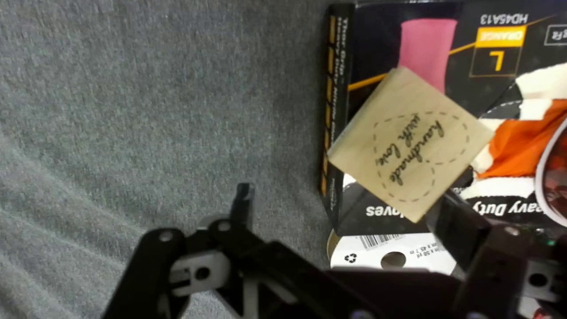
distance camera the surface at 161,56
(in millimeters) approx. 211 mm
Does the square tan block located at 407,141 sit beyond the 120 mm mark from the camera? yes
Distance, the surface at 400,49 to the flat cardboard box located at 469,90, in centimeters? approx. 4.2 cm
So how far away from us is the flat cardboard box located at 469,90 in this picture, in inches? approx. 6.4 in
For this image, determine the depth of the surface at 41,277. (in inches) approx. 11.2 in
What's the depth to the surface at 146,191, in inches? approx. 9.9 in
